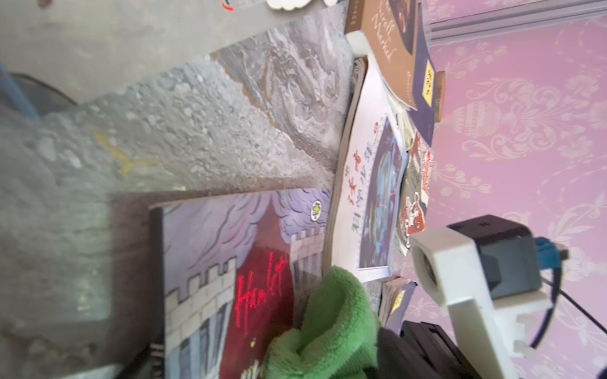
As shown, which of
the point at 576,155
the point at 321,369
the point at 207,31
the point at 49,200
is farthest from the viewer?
the point at 576,155

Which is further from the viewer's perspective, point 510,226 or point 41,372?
point 510,226

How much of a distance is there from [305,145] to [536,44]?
28.76 inches

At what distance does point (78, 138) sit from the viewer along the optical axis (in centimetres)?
6.4

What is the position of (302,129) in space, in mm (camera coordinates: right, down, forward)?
(-1, -36, 167)

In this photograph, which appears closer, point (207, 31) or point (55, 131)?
point (55, 131)

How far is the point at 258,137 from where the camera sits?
12.9 centimetres

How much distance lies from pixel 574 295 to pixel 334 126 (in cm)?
67.9

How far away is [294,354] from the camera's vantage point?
14.5 centimetres

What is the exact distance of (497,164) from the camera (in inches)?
25.56

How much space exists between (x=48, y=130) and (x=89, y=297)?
0.144ft

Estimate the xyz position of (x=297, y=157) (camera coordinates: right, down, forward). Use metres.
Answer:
(-0.005, -0.018, 0.164)

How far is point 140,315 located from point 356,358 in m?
0.113

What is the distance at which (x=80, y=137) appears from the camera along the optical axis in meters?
0.064

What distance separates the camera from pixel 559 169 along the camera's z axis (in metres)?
0.603

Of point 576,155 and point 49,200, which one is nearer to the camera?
point 49,200

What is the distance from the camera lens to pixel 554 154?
607 mm

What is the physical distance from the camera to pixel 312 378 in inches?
5.25

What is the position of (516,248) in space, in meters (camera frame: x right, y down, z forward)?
(0.099, 0.026, 0.133)

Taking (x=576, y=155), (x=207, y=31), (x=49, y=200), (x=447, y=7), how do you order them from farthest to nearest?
(x=447, y=7) > (x=576, y=155) > (x=207, y=31) > (x=49, y=200)

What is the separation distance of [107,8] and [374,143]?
9.92 inches

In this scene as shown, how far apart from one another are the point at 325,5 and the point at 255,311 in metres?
0.148

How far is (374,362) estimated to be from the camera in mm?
83
